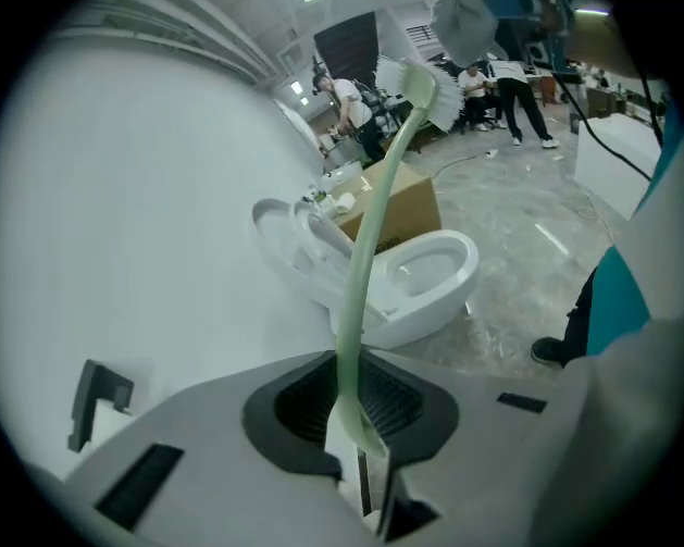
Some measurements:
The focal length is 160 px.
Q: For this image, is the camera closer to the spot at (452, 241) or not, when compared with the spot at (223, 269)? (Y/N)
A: N
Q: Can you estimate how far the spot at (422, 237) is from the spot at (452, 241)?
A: Straight line: 6 in.
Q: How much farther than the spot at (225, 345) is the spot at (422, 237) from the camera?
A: It's 13 in deeper.
